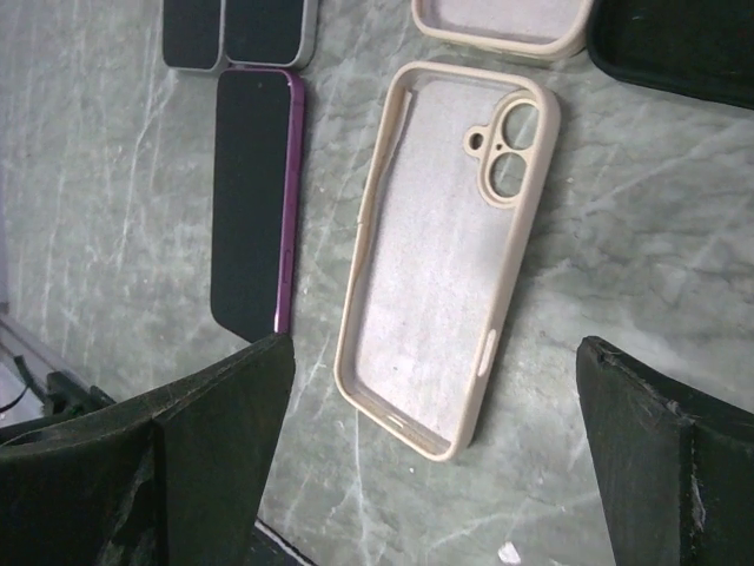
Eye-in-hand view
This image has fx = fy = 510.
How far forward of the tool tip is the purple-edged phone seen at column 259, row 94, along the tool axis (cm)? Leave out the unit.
15.7
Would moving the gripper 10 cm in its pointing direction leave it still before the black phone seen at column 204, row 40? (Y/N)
Y
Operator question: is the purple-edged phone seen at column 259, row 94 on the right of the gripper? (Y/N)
N
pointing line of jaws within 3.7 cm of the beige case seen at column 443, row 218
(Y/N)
Y
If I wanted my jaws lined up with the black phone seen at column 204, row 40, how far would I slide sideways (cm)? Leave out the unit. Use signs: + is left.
13.8
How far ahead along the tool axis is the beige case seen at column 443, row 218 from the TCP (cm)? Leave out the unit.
7.0
